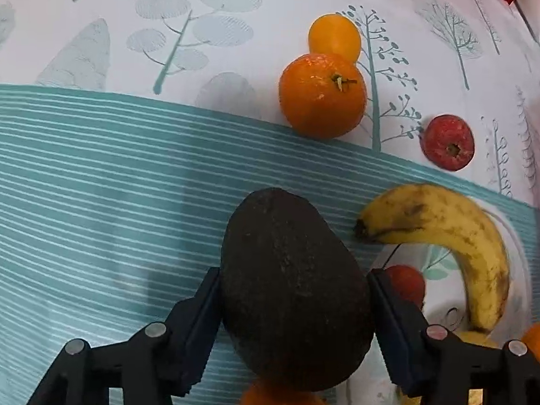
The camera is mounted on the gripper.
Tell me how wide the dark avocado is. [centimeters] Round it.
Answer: 5 cm
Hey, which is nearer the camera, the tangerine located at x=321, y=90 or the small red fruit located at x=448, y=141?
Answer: the tangerine
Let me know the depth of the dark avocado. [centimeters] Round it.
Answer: 8 cm
